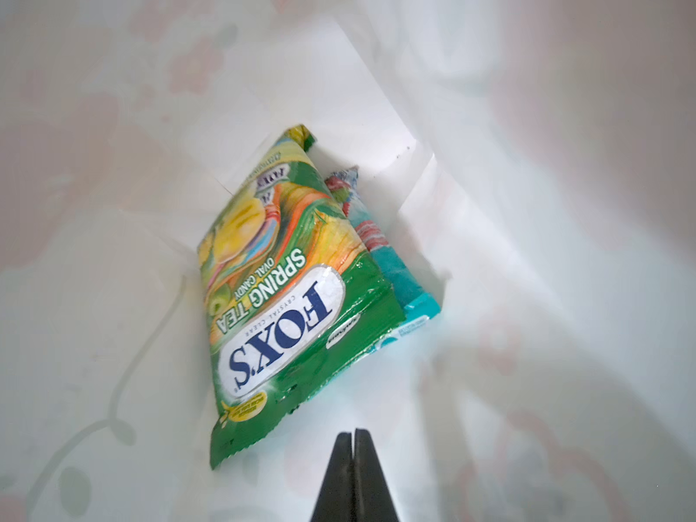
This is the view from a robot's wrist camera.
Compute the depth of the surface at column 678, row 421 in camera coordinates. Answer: 12.1cm
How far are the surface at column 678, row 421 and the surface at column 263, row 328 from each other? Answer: 19.6cm
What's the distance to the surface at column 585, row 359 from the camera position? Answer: 14.0cm
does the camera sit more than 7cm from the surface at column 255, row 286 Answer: yes
